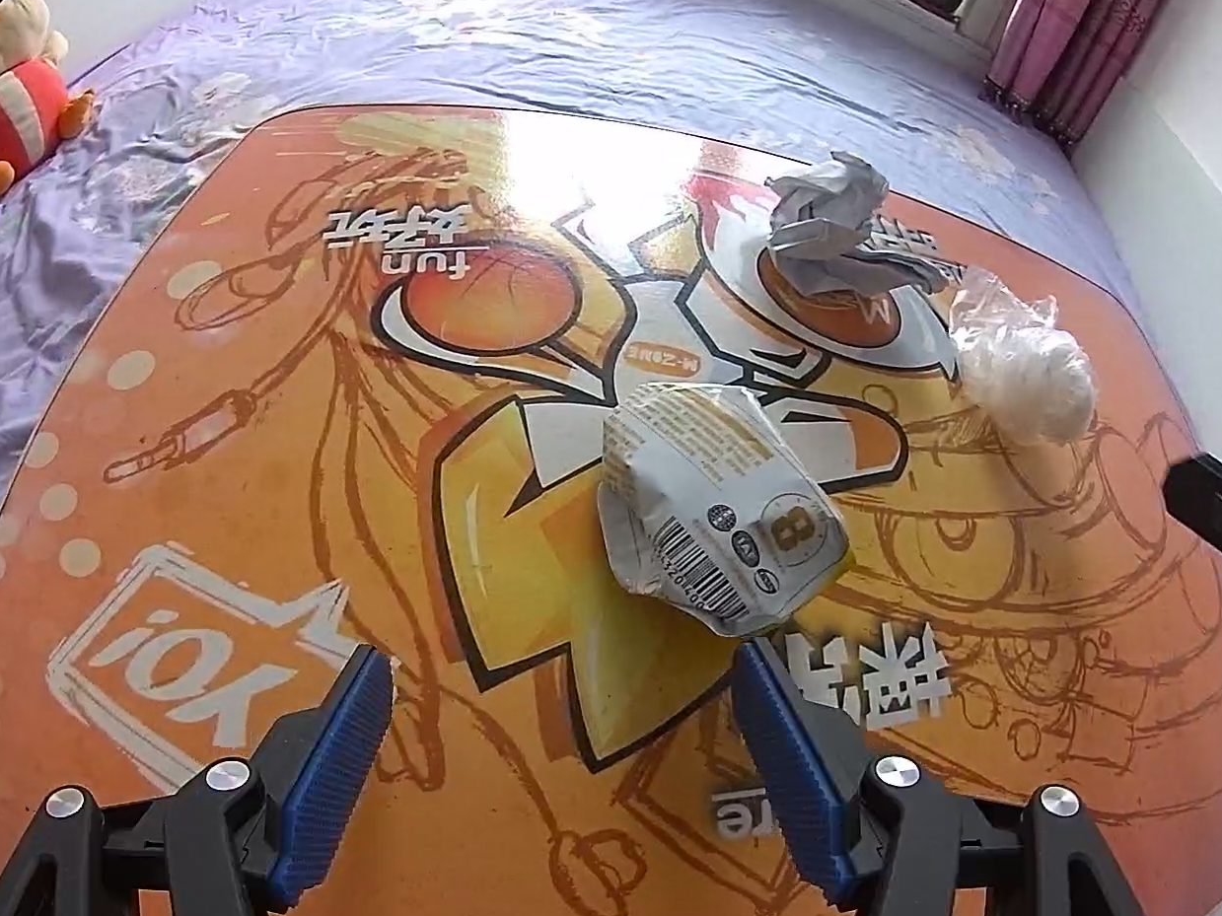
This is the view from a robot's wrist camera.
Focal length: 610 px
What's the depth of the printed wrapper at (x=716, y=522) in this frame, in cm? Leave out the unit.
12.4
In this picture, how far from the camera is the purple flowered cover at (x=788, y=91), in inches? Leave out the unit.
32.9
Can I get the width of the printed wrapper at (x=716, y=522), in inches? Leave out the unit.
2.0
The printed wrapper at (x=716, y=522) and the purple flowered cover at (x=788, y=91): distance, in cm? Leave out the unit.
107.7
